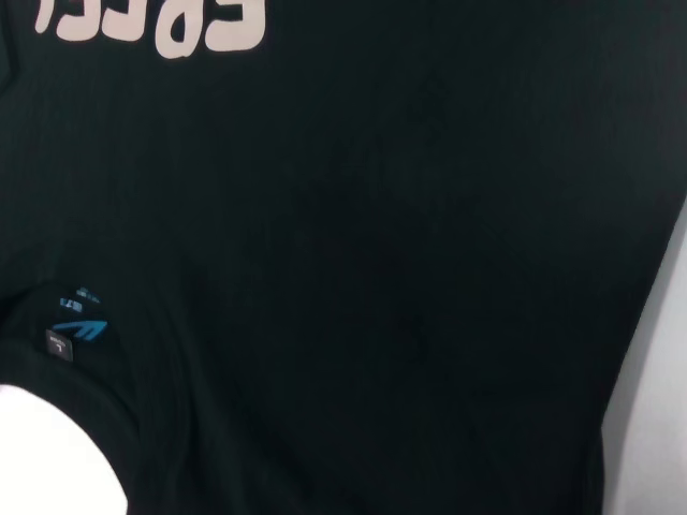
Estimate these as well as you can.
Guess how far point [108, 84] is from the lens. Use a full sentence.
The camera is separated from point [108, 84] by 33.5 centimetres.
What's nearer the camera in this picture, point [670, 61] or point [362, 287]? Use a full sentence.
Of point [670, 61] and point [362, 287], nearest the camera position is point [670, 61].
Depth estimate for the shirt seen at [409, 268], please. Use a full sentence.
The z-distance from the camera to the shirt seen at [409, 268] is 23.2 centimetres.
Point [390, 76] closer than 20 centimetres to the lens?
no
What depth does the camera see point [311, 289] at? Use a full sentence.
The distance between the camera and point [311, 289] comes out to 25.5 centimetres.
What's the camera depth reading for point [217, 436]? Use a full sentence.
Point [217, 436] is at a depth of 27.1 centimetres.
